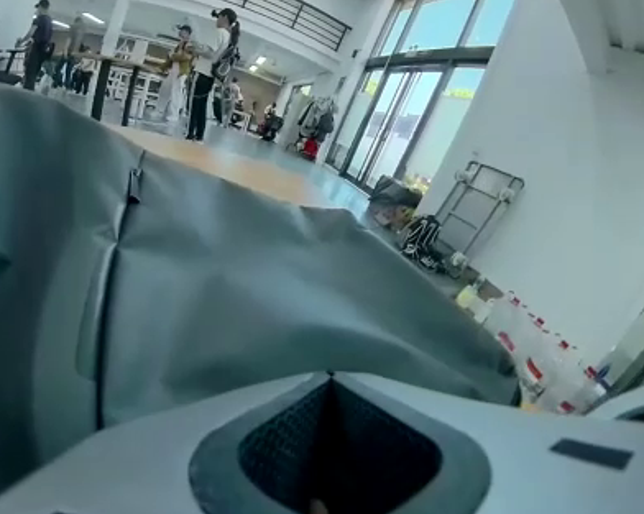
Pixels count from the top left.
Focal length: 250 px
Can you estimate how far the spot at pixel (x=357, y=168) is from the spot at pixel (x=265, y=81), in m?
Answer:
The straight-line distance between the spot at pixel (x=265, y=81) and the spot at pixel (x=357, y=168) is 4.47 meters.
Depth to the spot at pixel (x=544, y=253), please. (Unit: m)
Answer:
From the viewpoint of this photo, the spot at pixel (x=544, y=253) is 1.64 meters away.
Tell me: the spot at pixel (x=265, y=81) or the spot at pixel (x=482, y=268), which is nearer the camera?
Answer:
The spot at pixel (x=265, y=81) and the spot at pixel (x=482, y=268) differ in depth, and the closer of them is the spot at pixel (x=482, y=268).
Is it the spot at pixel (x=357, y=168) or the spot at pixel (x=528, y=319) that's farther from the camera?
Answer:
Between the spot at pixel (x=528, y=319) and the spot at pixel (x=357, y=168), the one that lies farther from the camera is the spot at pixel (x=357, y=168).
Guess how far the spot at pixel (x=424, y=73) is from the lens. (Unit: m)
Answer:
The spot at pixel (x=424, y=73) sits 3.37 meters from the camera.
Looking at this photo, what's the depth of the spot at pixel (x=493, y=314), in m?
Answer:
The spot at pixel (x=493, y=314) lies at roughly 1.80 meters from the camera.
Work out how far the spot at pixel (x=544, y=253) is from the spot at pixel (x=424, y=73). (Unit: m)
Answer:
A straight line from the spot at pixel (x=544, y=253) to the spot at pixel (x=424, y=73) would be 3.54 meters long.
